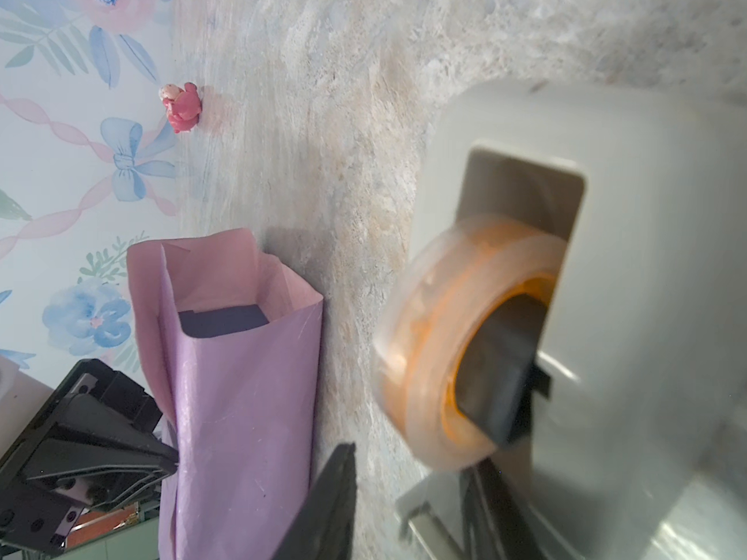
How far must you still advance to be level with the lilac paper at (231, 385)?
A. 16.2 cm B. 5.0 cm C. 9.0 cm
C.
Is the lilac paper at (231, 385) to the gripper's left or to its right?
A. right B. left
B.
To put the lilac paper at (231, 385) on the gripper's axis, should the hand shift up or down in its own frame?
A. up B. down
B.
